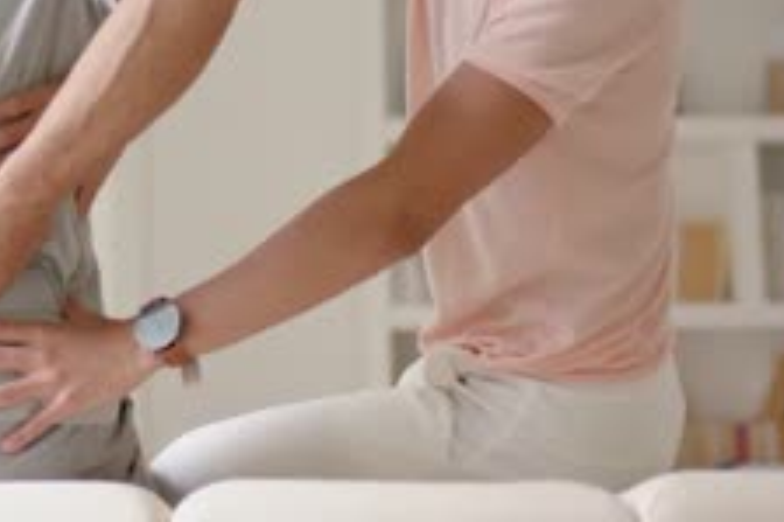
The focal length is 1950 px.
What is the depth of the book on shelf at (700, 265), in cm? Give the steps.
Opposite edges: (703, 218), (703, 302)
Physical size ≈ 21.5 cm
Size in the image = 302 - 218 = 84 px
Depth = focal length * physical size / size in the image = 1950 * 21.5 / 84 = 499.1 cm
